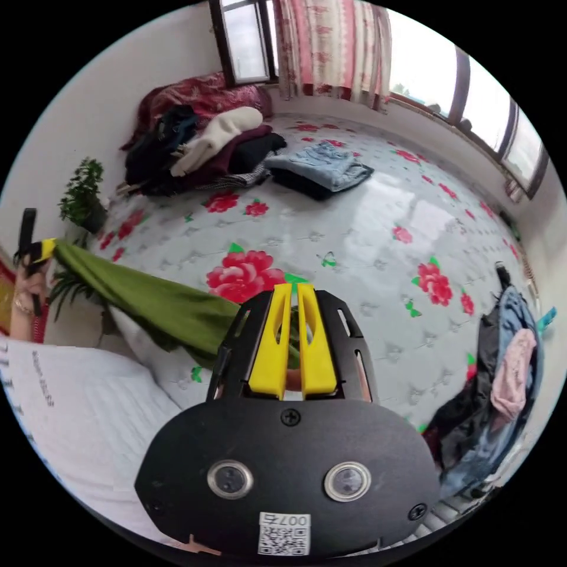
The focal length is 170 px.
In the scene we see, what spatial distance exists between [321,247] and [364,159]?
666 millimetres

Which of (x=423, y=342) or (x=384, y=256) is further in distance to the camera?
(x=384, y=256)

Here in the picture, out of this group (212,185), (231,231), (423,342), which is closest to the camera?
(423,342)

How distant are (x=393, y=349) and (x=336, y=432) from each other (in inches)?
13.62

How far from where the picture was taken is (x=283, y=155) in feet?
1.537

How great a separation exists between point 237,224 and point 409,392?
2.024ft

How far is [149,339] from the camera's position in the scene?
33.4cm

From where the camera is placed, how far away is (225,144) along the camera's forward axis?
1.320ft

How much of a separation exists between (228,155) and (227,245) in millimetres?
321

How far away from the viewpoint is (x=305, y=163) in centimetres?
43.1

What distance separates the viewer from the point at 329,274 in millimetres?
373

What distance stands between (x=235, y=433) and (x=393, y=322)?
383mm

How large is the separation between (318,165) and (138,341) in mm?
728

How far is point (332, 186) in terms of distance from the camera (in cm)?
40.6

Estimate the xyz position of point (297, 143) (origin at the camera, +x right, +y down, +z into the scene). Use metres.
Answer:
(0.087, -0.816, 0.721)

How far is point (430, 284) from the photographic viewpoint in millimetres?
345

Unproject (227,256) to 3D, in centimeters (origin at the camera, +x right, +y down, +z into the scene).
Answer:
(-14.2, -8.5, 41.6)

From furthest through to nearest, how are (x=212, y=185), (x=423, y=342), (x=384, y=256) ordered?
(x=212, y=185)
(x=384, y=256)
(x=423, y=342)

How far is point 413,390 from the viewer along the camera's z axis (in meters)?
0.249

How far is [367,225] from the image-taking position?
1.418ft

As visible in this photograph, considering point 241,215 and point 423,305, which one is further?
point 241,215

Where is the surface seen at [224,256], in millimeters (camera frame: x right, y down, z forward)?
(-153, -84, 417)

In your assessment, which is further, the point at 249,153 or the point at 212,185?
the point at 212,185
